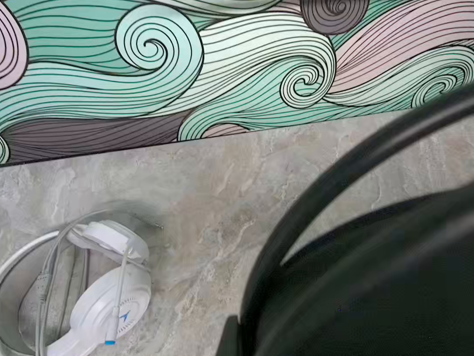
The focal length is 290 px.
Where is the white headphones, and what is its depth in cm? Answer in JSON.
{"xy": [111, 304], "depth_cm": 34.0}
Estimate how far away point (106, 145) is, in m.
0.611
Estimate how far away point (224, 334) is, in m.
0.084
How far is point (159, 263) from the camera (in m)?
0.458
